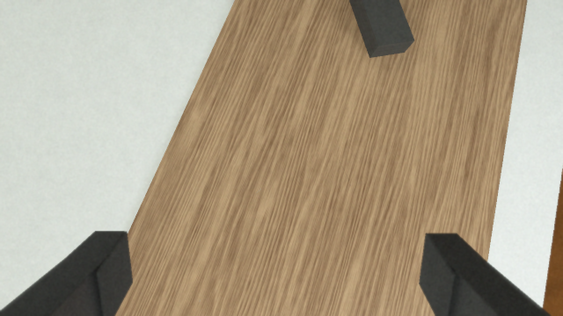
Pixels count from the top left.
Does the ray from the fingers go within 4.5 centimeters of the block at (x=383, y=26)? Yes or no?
no
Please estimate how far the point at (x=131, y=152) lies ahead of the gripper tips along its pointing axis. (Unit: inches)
7.4 inches
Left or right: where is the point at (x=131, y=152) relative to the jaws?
left
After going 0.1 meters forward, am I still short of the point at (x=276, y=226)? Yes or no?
yes
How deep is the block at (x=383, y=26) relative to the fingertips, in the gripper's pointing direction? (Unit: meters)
0.270 meters
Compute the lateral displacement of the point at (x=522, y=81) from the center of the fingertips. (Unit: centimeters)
23.3 centimeters to the right
